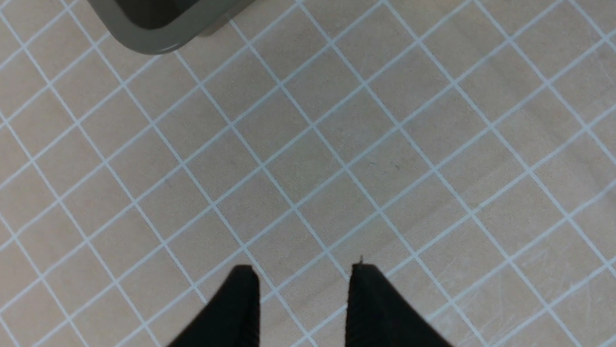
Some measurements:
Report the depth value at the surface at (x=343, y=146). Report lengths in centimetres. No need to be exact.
38 centimeters.
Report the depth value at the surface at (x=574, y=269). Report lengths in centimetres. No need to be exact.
36 centimeters.
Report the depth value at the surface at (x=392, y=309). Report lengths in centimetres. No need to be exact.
9 centimeters.
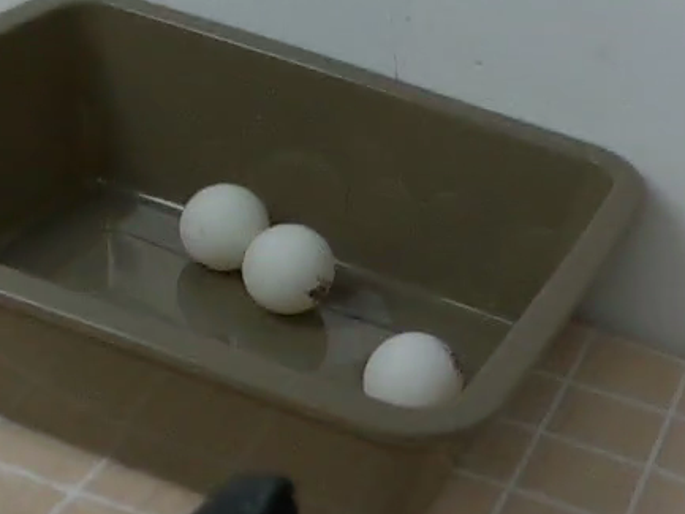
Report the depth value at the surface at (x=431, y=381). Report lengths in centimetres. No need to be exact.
56 centimeters.
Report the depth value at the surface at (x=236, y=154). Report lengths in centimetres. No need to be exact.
69 centimeters.
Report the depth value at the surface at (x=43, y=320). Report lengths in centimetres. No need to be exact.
50 centimeters.
